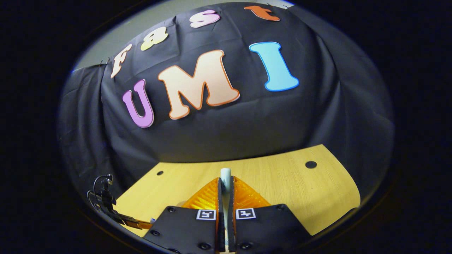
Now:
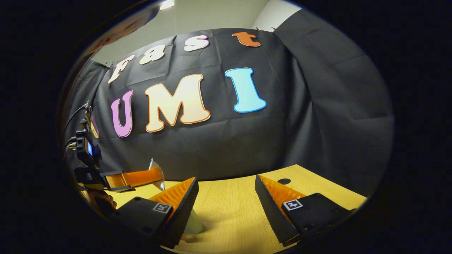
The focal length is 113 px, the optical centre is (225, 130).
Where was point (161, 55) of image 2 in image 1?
[164, 36]
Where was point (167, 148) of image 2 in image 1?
[197, 132]
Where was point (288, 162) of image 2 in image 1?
[315, 141]
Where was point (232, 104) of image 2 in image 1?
[263, 81]
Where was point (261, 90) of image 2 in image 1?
[292, 67]
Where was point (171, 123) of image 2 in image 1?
[197, 107]
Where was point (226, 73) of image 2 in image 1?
[251, 47]
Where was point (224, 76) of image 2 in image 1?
[249, 51]
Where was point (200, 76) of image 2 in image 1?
[220, 52]
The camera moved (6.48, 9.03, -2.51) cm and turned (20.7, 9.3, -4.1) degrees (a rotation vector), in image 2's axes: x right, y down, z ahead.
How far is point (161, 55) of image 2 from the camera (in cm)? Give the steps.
In image 1: (164, 36)
Lens distortion: too large to triangulate
Depth ≈ 56.6 cm
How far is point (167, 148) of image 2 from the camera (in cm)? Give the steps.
In image 1: (197, 132)
Lens distortion: too large to triangulate
Depth ≈ 54.5 cm
